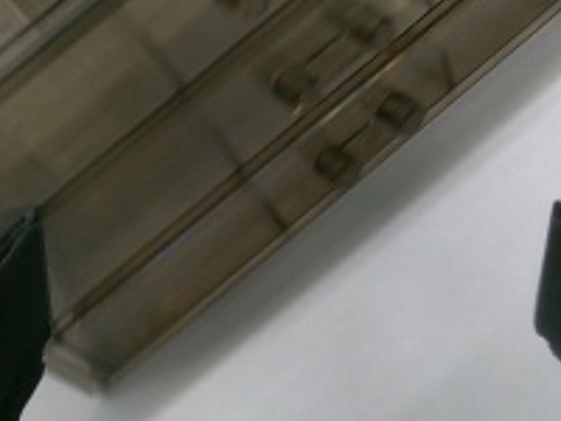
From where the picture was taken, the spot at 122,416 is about 19 cm away.
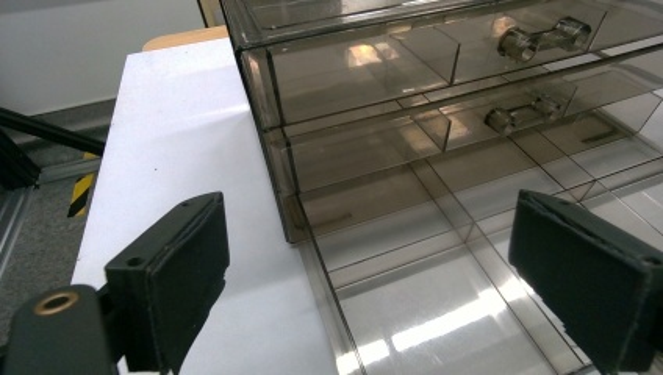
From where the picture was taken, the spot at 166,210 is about 20 cm away.
